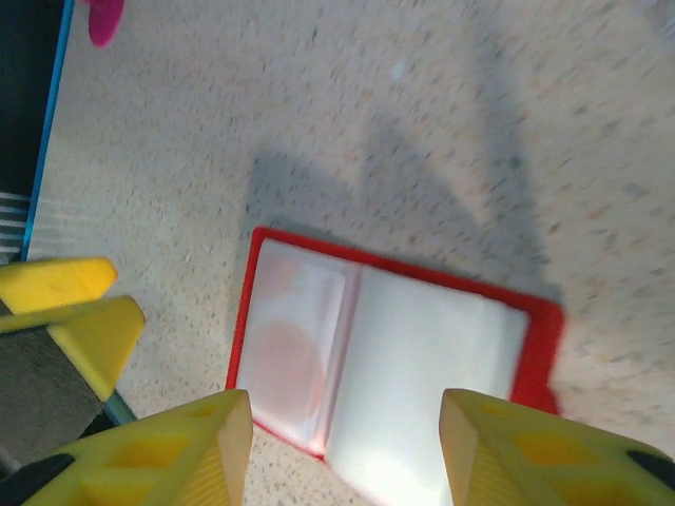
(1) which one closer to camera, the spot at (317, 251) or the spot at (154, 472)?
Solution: The spot at (154, 472)
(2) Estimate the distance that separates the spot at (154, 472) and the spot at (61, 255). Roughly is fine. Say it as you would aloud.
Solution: Forty-seven centimetres
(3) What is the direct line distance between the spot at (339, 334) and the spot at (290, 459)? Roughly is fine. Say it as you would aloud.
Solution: Eight centimetres
